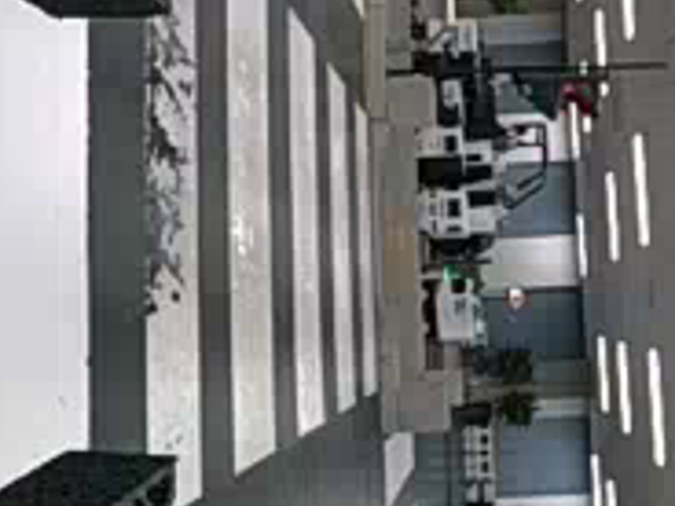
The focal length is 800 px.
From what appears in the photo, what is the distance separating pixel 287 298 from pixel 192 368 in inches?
48.91

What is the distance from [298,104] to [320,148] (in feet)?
1.763

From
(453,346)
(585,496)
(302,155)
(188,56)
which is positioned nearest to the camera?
(188,56)

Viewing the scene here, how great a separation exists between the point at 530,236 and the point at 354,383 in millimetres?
9507

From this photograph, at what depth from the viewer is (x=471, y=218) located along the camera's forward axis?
9996 millimetres

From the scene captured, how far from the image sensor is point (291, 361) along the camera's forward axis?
4.037 m

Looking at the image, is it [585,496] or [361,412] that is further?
[585,496]

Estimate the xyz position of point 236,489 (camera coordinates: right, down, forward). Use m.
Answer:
(-0.375, 0.916, 3.215)

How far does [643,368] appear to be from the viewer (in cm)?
907.1

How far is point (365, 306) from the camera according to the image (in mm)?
6091

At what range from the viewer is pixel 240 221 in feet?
11.097

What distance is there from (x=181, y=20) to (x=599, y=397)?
11710 mm

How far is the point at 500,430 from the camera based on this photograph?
14363 mm

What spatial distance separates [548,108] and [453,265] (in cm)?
351.9

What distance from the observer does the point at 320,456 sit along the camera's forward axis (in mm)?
4509

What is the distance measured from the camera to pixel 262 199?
3700mm

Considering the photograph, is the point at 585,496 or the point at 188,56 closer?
the point at 188,56

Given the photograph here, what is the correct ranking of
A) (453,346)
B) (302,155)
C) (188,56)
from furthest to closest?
(453,346) → (302,155) → (188,56)

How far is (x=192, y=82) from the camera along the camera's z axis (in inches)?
115.76

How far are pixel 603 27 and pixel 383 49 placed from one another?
16.322ft

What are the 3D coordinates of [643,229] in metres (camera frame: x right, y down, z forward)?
(3.411, -0.264, 8.483)

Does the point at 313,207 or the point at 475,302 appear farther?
the point at 475,302

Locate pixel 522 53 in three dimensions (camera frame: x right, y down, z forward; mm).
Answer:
(3348, -3625, 13998)
